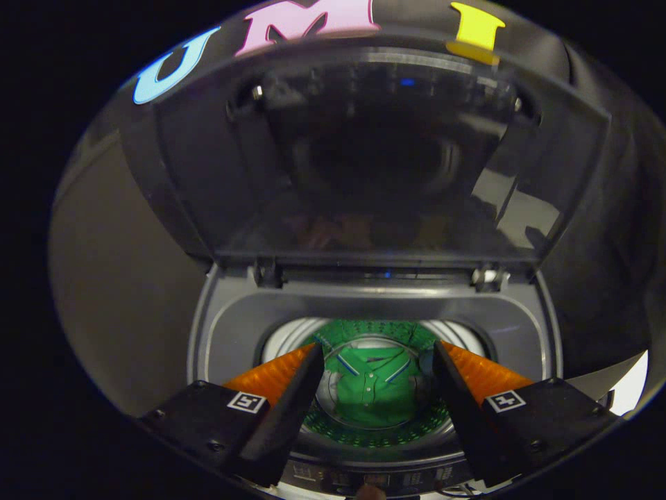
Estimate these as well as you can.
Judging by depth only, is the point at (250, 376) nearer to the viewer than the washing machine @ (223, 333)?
yes
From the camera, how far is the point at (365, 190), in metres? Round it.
about 0.16 metres
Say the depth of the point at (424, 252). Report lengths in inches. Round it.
about 8 inches
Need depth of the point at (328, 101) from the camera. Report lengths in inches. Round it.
about 5 inches
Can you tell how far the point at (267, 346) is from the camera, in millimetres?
about 246 millimetres
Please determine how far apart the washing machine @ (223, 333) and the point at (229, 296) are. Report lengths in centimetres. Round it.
about 5 centimetres
